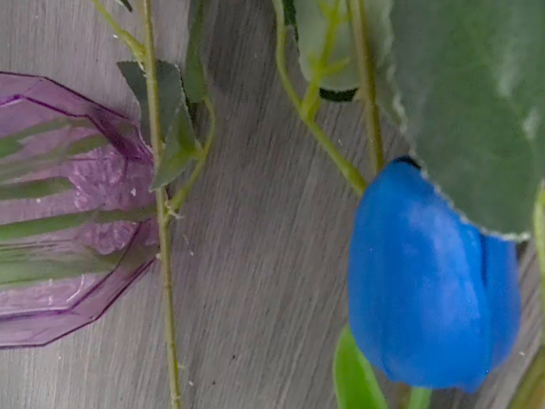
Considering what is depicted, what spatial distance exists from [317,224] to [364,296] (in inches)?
2.52

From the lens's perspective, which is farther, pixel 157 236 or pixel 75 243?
pixel 157 236

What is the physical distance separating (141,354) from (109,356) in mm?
26

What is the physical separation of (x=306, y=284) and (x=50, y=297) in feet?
0.280

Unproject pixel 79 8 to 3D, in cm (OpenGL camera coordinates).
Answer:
(-8.0, 7.6, -21.1)

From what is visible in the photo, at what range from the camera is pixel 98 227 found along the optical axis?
173 mm

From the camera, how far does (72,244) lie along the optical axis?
0.167m

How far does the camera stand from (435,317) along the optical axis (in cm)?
8.3

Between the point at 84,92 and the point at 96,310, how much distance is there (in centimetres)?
9.4

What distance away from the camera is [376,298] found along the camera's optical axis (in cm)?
9.0

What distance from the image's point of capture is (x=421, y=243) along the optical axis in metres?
0.082

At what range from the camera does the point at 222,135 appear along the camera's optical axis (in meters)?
0.174

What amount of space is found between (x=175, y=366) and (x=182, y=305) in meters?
0.027

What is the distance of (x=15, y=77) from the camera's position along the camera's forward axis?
0.535 ft

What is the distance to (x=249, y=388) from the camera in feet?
0.608

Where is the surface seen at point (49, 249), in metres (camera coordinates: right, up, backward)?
(-0.073, -0.014, -0.163)

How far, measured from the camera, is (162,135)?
177mm

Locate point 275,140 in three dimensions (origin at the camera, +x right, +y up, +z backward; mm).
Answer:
(2, 19, -161)

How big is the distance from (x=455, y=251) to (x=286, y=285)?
0.093 meters
